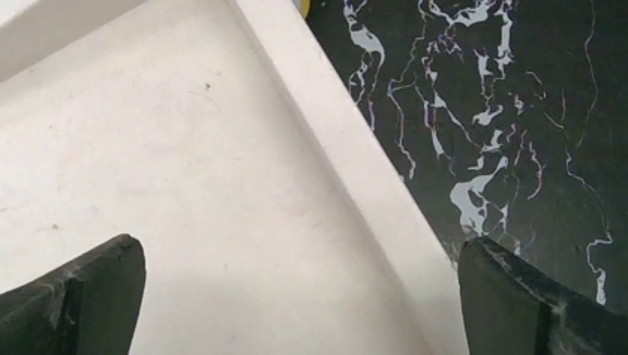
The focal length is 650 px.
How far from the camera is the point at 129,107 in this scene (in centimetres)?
22.5

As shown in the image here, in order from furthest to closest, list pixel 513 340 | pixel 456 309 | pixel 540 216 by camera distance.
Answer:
pixel 540 216
pixel 456 309
pixel 513 340

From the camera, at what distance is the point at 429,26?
47.5 centimetres

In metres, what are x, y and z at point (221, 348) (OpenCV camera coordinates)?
(-0.029, 0.054, 0.207)

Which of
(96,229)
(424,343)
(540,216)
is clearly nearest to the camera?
(424,343)

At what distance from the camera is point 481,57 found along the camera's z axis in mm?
467

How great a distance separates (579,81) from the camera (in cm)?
45.7

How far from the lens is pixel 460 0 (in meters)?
0.477

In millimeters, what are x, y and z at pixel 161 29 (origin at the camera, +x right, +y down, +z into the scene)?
(-53, -52, 229)

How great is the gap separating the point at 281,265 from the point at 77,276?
0.326 feet

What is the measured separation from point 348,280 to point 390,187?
44 mm

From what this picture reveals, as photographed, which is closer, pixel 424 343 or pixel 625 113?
pixel 424 343

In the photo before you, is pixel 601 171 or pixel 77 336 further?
pixel 601 171

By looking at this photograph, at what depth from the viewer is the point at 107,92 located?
8.93 inches

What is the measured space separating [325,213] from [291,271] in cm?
2.2

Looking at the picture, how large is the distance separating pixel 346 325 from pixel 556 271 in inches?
10.99

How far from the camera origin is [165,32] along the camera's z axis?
0.229 metres

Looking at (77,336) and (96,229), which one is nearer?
(77,336)

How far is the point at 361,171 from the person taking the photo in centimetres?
17.6

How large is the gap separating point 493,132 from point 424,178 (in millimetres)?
59

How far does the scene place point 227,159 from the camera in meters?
0.217

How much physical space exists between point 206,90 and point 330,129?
6.3cm

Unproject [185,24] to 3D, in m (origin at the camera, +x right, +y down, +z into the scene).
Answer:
(-0.045, -0.054, 0.229)
